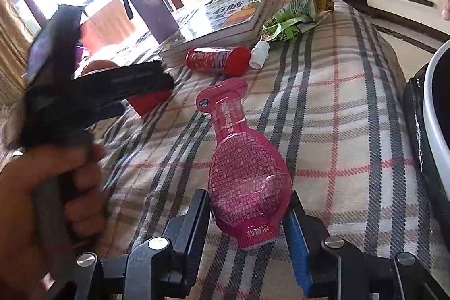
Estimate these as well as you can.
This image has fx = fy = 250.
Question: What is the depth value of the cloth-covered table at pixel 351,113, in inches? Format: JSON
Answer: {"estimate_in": 5.9}

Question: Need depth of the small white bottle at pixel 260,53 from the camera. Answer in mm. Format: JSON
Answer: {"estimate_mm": 242}

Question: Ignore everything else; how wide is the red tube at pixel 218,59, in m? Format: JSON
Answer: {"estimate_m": 0.030}

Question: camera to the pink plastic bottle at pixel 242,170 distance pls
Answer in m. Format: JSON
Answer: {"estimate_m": 0.117}

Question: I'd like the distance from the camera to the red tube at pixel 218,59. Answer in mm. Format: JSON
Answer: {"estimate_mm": 248}

